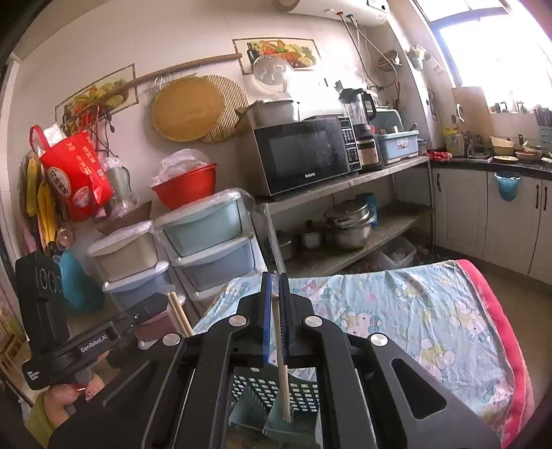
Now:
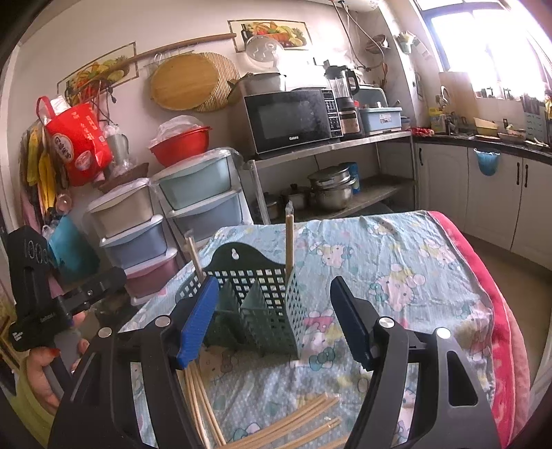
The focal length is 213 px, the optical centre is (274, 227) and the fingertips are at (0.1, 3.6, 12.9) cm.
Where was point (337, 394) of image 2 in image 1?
out of view
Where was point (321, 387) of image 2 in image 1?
out of view
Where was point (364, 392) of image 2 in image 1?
out of view
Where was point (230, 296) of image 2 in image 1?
[253, 402]
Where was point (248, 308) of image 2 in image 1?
[272, 430]
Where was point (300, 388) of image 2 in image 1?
out of view
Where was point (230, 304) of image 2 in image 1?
[253, 410]
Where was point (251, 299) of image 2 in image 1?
[276, 411]
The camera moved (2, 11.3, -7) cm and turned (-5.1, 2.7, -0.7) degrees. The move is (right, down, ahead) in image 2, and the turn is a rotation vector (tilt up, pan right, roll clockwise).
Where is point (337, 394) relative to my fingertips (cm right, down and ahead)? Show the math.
Match in image 1: out of view, so can't triangulate
Depth ≈ 19.5 cm
Right of the camera ≈ 7.9 cm
Down from the camera ≈ 20.8 cm
From the fingertips = (right, down, depth) − fingertips = (7.9, 20.8, 19.5) − (0.1, 3.6, 12.9) = (7.8, 17.2, 6.6) cm
Between the fingers? no
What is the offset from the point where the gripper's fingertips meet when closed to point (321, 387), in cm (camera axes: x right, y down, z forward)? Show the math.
Match in image 1: out of view, so can't triangulate
Depth ≈ 21.1 cm
Right of the camera ≈ 6.1 cm
Down from the camera ≈ 20.6 cm
From the fingertips = (right, down, depth) − fingertips = (6.1, 20.6, 21.1) − (0.1, 3.6, 12.9) = (6.0, 17.0, 8.2) cm
Between the fingers? no
